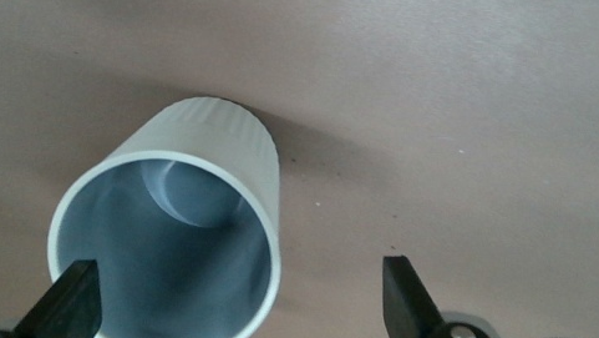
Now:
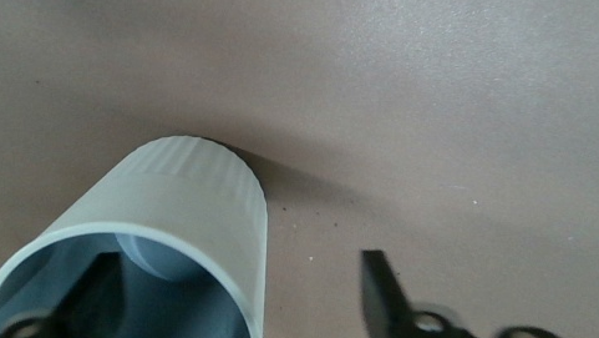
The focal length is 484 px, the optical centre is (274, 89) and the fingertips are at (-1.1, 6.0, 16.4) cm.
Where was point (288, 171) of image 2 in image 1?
[296, 126]
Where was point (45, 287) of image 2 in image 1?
[92, 228]
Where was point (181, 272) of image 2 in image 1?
[204, 217]
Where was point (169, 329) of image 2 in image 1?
[196, 260]
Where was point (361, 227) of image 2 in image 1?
[362, 177]
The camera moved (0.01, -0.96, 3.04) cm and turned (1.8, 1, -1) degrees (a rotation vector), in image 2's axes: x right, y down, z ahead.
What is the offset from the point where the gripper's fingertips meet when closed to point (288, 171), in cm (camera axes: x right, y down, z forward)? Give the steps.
Same point in image 1: (296, 126)
Lens distortion: small
With the camera's turn undone = (296, 126) rotated by (-1.8, -1, 1) degrees = (287, 142)
Shift in y = 142 - 171 = -29 px
Pixels from centre = 142 - 89 = 53 px
Depth = (focal length × move down - pixels from centre × move ahead) / shift = (484 × (-0.96) - 53 × 3.04) / (-29) = (-464.64 - 161.12) / (-29) = -625.76 / (-29) = 21.6 cm
Right of the camera = (x - centre x) × depth / focal length = (288 - 274) × 21.6 / 484 = 0.6 cm
Down from the camera = (y - centre y) × depth / focal length = (171 - 89) × 21.6 / 484 = 3.7 cm
From the fingertips = (right, down, depth) - fingertips = (0.6, 3.7, 21.6) - (-1.1, 6.0, 16.4) = (1.7, -2.3, 5.2) cm
Would closing now pinch that exact spot? no
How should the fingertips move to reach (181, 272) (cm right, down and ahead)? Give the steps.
Same point in image 1: (204, 217)
Lens distortion: small
With the camera's turn undone = (204, 217) rotated by (-1.8, -1, 1) degrees = (192, 232)
Shift in y = 232 - 272 = -40 px
Pixels from centre = 232 - 89 = 143 px
Depth = (focal length × move down - pixels from centre × move ahead) / shift = (484 × (-0.96) - 143 × 3.04) / (-40) = (-464.64 - 434.72) / (-40) = -899.36 / (-40) = 22.5 cm
Right of the camera = (x - centre x) × depth / focal length = (181 - 274) × 22.5 / 484 = -4.3 cm
Down from the camera = (y - centre y) × depth / focal length = (272 - 89) × 22.5 / 484 = 8.5 cm
From the fingertips = (right, down, depth) - fingertips = (-4.3, 8.5, 22.5) - (-1.1, 6.0, 16.4) = (-3.2, 2.5, 6.1) cm
Would closing now pinch that exact spot? no
